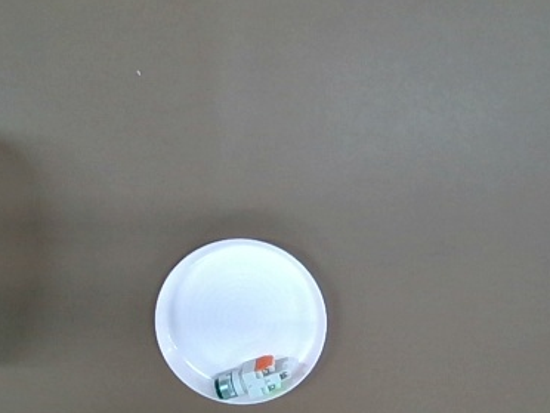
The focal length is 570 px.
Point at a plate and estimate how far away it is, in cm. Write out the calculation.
Location: (237, 302)
Endpoints: (155, 321), (326, 321)
Span in pixels = 326 - 155 = 171 px
True span ≈ 18.3 cm
Distance from the camera = focal length × true span / span in pixels = 570 × 18.3 / 171 = 61.0 cm
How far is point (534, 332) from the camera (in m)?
0.632
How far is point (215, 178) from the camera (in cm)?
60.4
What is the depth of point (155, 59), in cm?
58.2
